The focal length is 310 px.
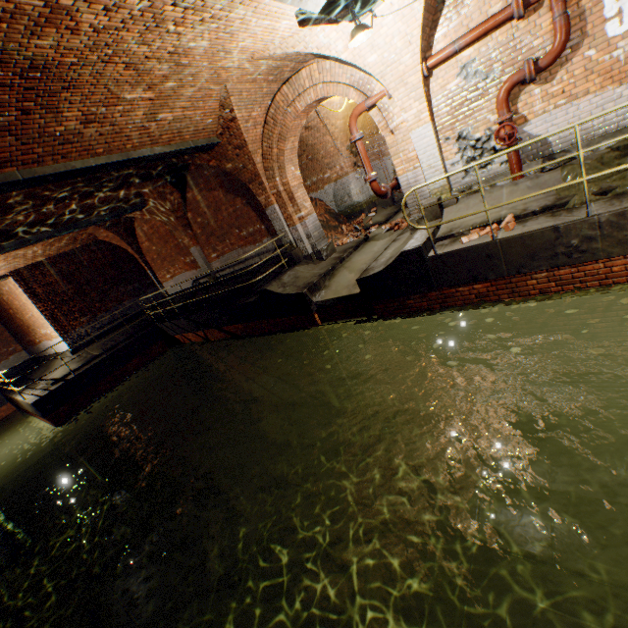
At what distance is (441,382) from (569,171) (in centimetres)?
491

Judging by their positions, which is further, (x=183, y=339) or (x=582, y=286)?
(x=183, y=339)

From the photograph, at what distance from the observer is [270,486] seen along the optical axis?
9828mm

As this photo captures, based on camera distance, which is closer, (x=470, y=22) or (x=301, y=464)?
(x=470, y=22)

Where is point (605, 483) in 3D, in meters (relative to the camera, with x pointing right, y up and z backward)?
(5.35, -3.10, -5.75)

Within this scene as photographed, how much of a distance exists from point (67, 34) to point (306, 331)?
694cm

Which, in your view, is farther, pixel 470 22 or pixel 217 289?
pixel 217 289

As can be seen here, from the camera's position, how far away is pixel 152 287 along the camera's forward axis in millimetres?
16438

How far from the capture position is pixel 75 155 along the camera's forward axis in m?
5.86

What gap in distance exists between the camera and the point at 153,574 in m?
9.04

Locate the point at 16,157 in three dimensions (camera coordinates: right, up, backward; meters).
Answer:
(-4.82, 2.54, -5.09)

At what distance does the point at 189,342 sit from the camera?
1352 cm

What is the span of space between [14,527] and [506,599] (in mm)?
15985

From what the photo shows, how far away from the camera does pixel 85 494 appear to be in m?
13.2

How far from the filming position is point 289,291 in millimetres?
8719

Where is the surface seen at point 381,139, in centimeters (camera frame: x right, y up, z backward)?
(352, 913, -1645)

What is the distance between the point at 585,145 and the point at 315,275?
251 inches

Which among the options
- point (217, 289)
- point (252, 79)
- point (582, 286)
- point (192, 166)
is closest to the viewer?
point (582, 286)

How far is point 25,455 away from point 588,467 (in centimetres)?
2490

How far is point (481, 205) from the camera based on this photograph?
675 centimetres

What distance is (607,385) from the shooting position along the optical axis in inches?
224

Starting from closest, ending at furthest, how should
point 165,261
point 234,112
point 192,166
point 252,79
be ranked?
point 252,79 < point 234,112 < point 192,166 < point 165,261

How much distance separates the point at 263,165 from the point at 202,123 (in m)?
2.26
